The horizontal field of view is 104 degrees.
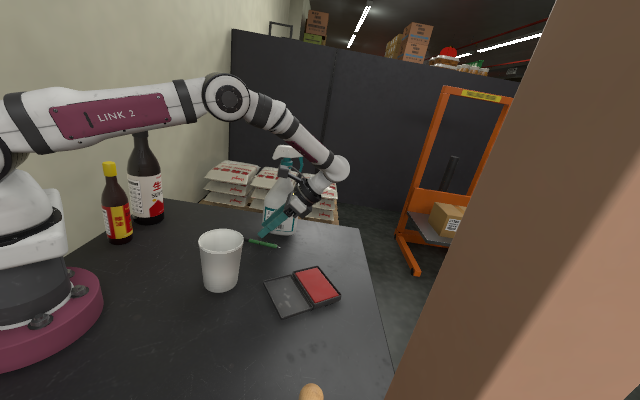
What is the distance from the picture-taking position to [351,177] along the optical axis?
2.827 m

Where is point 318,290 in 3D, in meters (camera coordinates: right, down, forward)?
(-0.003, 0.202, 0.565)

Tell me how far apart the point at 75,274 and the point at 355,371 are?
1.717 ft

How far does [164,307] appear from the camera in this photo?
0.478 metres

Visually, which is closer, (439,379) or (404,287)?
(439,379)

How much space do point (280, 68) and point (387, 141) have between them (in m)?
1.284

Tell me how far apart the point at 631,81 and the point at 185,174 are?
7.107 feet

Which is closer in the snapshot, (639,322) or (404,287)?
(639,322)

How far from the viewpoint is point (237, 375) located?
390 mm

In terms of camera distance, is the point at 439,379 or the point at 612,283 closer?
the point at 612,283

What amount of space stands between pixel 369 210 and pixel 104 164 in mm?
2625

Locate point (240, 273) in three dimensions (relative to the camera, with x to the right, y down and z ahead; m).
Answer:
(-0.186, 0.172, 0.594)

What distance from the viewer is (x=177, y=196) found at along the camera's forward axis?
1870 millimetres

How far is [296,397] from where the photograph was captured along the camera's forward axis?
1.232 ft

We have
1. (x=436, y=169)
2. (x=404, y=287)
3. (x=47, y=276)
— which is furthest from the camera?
(x=436, y=169)

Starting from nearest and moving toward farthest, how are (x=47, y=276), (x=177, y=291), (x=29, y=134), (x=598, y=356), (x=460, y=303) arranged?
1. (x=598, y=356)
2. (x=460, y=303)
3. (x=29, y=134)
4. (x=47, y=276)
5. (x=177, y=291)

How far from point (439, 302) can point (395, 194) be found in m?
2.756

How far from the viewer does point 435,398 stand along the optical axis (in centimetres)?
22.9

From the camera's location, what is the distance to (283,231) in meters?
0.764

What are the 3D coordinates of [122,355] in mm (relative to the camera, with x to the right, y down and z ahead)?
(-303, 238, 389)

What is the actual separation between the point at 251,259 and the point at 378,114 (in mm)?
2300

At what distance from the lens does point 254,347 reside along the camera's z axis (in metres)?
0.435

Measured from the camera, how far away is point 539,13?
4371 millimetres
